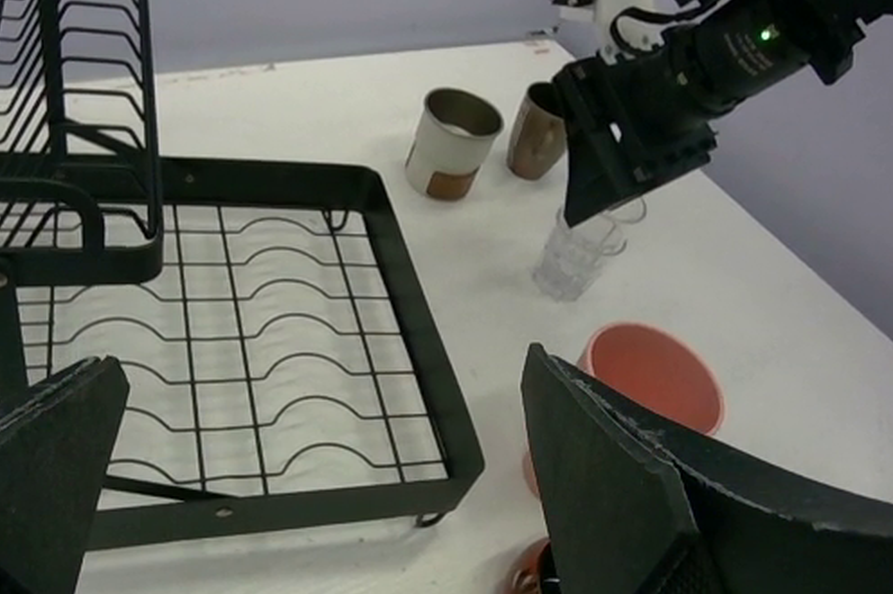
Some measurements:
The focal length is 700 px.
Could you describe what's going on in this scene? A black wire dish rack stands empty on a white tabletop, with several cups to its right, including metallic, clear and salmon-pink ones. Dark gripper jaws poke in along the bottom edge, and another black robotic gripper reaches in from the upper right near the clear cup.
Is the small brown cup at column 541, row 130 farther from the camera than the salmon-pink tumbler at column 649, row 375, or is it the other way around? the small brown cup
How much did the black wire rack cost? I can't tell its price from the photo.
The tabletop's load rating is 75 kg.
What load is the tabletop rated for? 75 kg
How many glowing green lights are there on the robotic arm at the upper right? There is one glowing green light.
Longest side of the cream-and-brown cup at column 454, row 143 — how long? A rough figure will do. 11 cm
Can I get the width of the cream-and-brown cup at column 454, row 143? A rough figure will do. 7 cm
